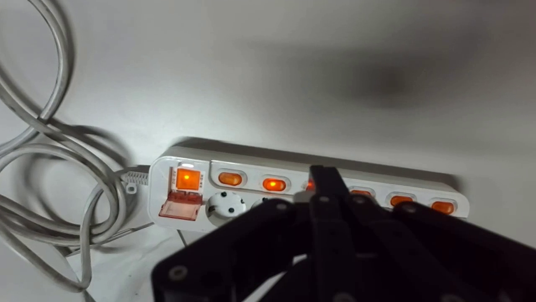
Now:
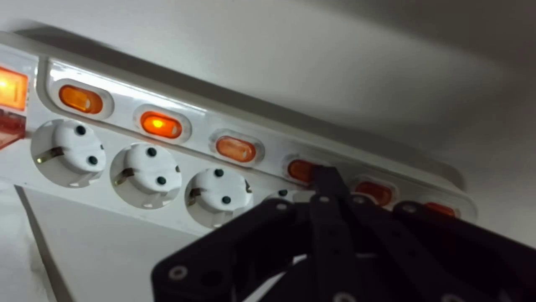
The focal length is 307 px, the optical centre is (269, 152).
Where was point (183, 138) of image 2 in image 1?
[287, 189]
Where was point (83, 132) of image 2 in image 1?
[225, 195]
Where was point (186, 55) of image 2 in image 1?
[274, 138]
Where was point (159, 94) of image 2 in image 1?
[271, 167]
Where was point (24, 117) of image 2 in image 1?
[199, 193]
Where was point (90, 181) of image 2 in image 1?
hidden
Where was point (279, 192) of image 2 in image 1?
hidden
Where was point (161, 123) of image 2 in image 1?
[274, 183]
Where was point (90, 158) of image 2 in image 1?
[229, 209]
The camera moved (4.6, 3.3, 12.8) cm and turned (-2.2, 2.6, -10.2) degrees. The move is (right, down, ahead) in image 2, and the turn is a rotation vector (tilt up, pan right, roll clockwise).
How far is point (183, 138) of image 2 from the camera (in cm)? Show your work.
Match in image 1: (287, 189)
Lens distortion: small
Corrected for the turn = (287, 189) rotated by (2.2, -2.6, 10.2) degrees = (267, 178)
Parallax in x = 267 − 183 = 84 px
Pixels from centre = 267 − 269 = -2 px
Depth = (focal length × move right − pixels from centre × move ahead) / parallax = (307 × 4.6 − (-2) × 12.8) / 84 = (1412.2 − (-25.6)) / 84 = 1437.8 / 84 = 17.1 cm
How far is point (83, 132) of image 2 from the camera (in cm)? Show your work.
Match in image 1: (225, 195)
Lens distortion: small
Corrected for the turn = (225, 195) rotated by (2.2, -2.6, 10.2) degrees = (205, 174)
Parallax in x = 205 − 83 = 122 px
Pixels from centre = 205 − 269 = -64 px
Depth = (focal length × move right − pixels from centre × move ahead) / parallax = (307 × 4.6 − (-64) × 12.8) / 122 = (1412.2 − (-819.2)) / 122 = 2231.4 / 122 = 18.3 cm
